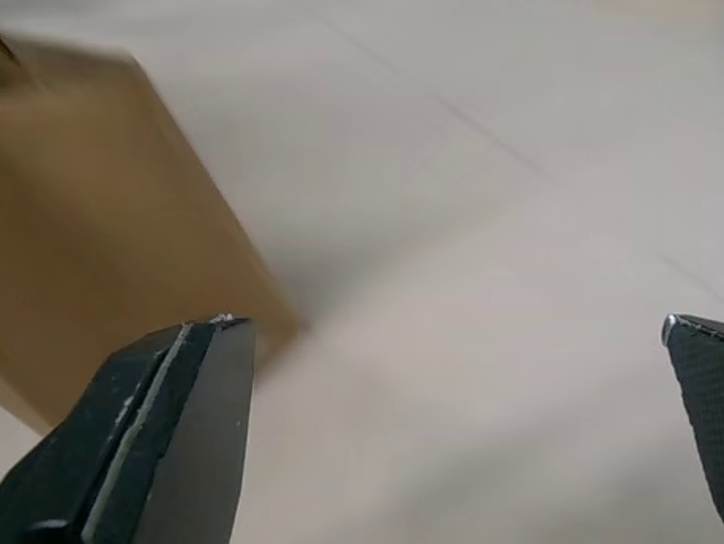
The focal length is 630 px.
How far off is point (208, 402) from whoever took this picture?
~76 millimeters

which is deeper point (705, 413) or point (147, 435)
Point (705, 413)

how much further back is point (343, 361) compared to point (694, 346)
~154 millimeters

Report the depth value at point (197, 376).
~73 millimeters

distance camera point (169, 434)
~64 millimeters

